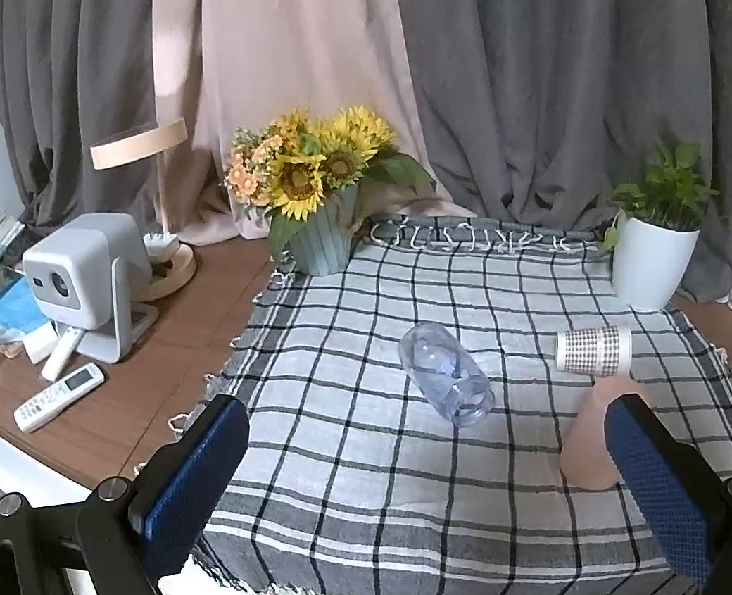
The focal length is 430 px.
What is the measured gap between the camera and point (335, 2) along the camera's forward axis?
605 millimetres

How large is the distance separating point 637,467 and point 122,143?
701 mm

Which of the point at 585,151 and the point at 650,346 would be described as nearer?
the point at 650,346

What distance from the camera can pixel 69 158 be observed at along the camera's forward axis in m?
0.839

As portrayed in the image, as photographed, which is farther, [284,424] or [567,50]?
[567,50]

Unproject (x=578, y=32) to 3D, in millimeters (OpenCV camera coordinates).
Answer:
(314, -410, 516)

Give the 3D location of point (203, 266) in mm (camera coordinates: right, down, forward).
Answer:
(-321, -57, 812)

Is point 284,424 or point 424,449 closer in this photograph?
point 424,449

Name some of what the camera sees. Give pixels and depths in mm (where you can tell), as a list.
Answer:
- patterned paper cup [594, 351]: 468 mm
- clear plastic cup [446, 382]
- remote [59, 407]
- pink cup [587, 442]: 346 mm
- small projector [80, 284]: 480 mm
- sunflower vase [319, 199]: 575 mm

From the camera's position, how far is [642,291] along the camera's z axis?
58.6 cm

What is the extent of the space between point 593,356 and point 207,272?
2.214ft

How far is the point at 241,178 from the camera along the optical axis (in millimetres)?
580

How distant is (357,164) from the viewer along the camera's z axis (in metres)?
0.594

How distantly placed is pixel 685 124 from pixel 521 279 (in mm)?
396

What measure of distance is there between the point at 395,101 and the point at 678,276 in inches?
22.24

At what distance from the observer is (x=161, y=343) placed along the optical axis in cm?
61.7

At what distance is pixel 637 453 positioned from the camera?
0.278 feet

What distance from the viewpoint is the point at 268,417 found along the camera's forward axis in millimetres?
485
